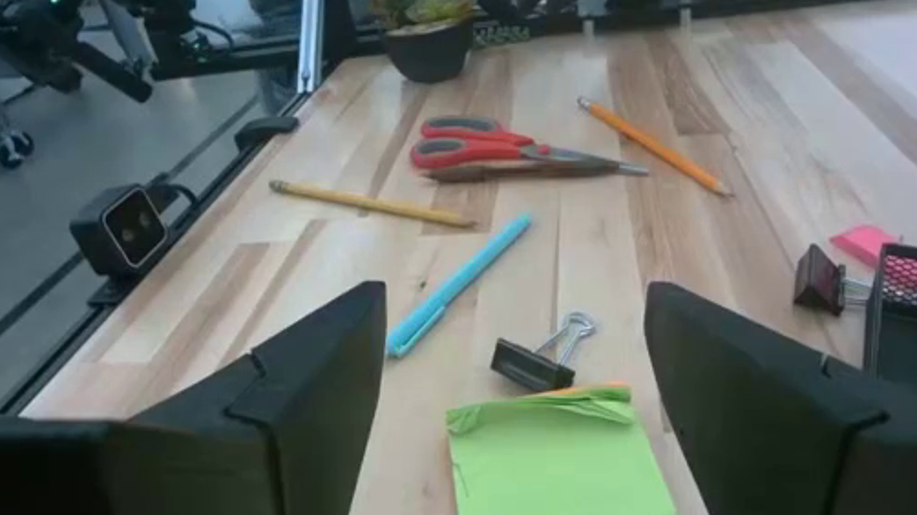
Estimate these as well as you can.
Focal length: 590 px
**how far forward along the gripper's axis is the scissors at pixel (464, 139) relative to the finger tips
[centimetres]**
Roughly 36.5 cm

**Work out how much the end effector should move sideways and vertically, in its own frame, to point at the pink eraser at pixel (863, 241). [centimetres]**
Right by 20.1 cm and down by 7.4 cm

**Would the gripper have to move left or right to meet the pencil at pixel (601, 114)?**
Right

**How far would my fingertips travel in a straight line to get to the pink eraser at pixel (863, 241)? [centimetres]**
Roughly 28.3 cm

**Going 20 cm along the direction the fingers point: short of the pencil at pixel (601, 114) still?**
Yes

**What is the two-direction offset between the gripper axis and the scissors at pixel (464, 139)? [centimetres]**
Left by 0.8 cm and down by 6.7 cm

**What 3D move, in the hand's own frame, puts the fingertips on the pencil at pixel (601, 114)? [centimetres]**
Right by 10.7 cm, down by 5.2 cm and forward by 39.3 cm

